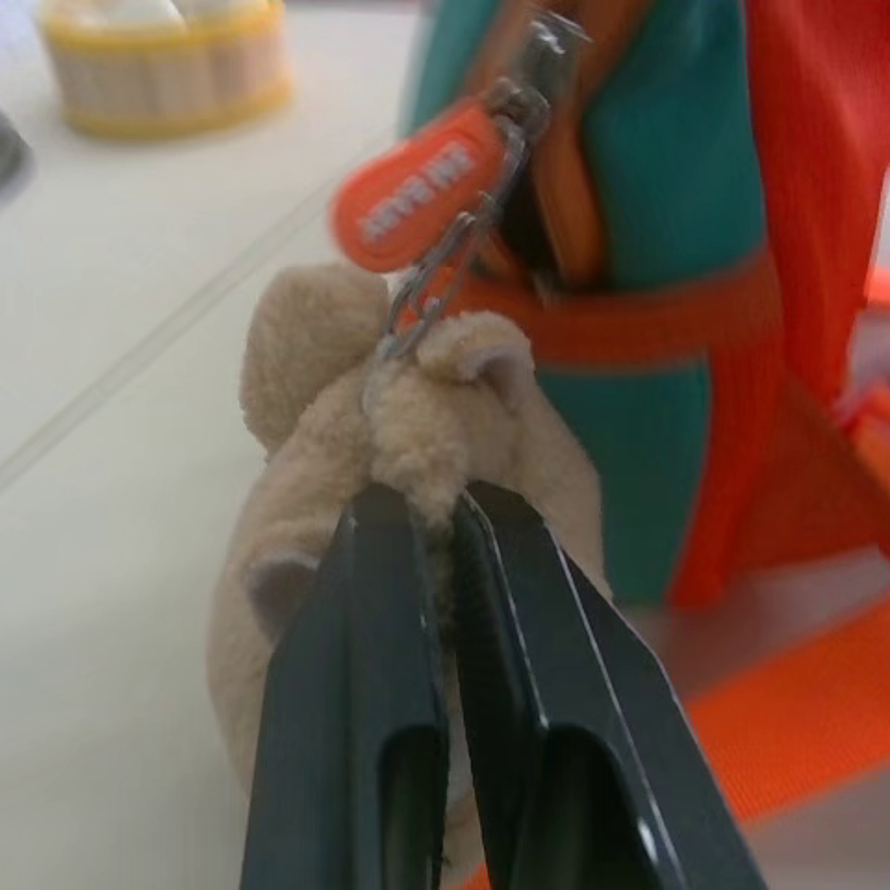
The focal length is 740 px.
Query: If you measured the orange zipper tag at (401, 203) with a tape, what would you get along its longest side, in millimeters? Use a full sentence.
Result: The object referred to as the orange zipper tag at (401, 203) is roughly 27 mm long.
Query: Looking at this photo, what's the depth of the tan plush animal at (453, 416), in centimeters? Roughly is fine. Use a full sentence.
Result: From the viewpoint of this photo, the tan plush animal at (453, 416) is 10 cm away.
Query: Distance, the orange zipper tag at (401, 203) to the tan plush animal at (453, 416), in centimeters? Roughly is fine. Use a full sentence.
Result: The actual distance between the orange zipper tag at (401, 203) and the tan plush animal at (453, 416) is close to 3 cm.
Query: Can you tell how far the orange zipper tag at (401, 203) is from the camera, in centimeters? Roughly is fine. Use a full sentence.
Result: The orange zipper tag at (401, 203) sits 10 cm from the camera.
